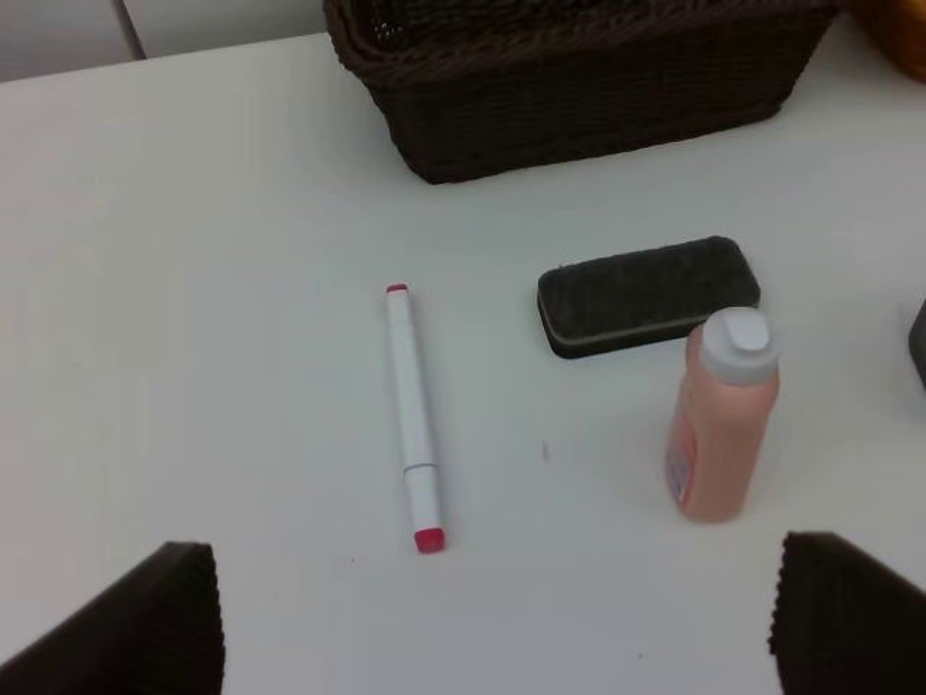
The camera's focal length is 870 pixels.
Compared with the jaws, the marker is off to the left.
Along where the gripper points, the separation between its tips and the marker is 265 millimeters.
